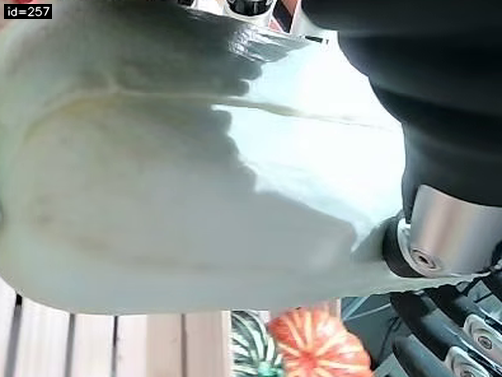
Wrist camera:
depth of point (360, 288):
120 millimetres
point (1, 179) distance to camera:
85 millimetres
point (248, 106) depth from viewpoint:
99 millimetres
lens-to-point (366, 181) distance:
112 millimetres
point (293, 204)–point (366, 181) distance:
25 millimetres
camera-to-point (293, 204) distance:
100 millimetres
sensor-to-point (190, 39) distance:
98 millimetres
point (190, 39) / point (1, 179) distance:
55 millimetres
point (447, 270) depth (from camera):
96 millimetres
